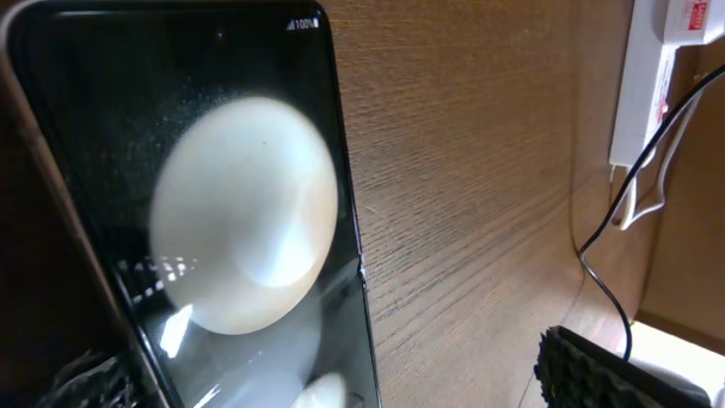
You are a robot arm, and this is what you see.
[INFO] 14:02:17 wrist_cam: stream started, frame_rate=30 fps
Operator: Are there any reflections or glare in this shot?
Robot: Yes, bright reflections show on the glossy screen towards the lower left.
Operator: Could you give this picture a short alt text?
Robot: Smartphone on a wooden surface near cables
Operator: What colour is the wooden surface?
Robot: Brown
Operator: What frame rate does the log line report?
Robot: The log line reports a frame rate of 30 fps.
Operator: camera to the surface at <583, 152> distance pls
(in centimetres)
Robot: 29.9 cm.
